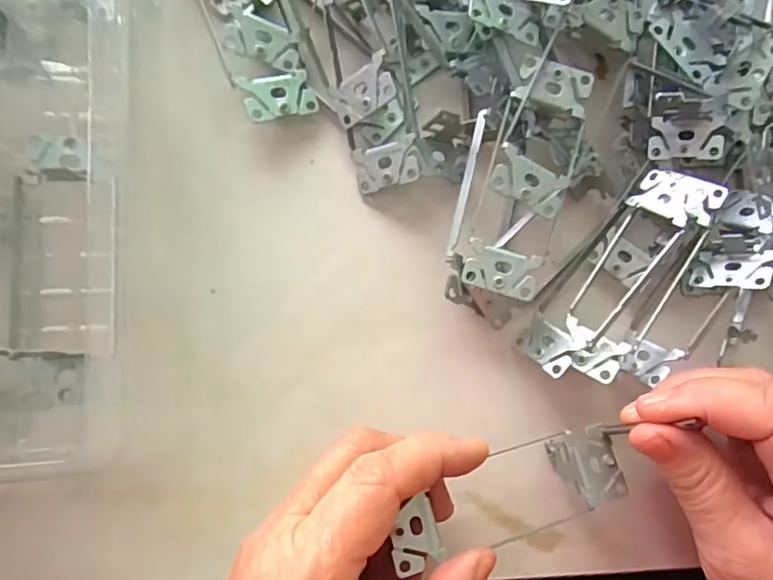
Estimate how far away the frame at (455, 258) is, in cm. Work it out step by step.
Opposite edges: (522, 99), (475, 313)
Real span ~ 10.0 cm
Span in the image = sqrt((522 - 475)**2 + (313 - 99)**2) = 219 px
Focal length ~ 560 px
Distance = focal length * real span / span in the image = 560 * 10.0 / 219 = 25.6 cm
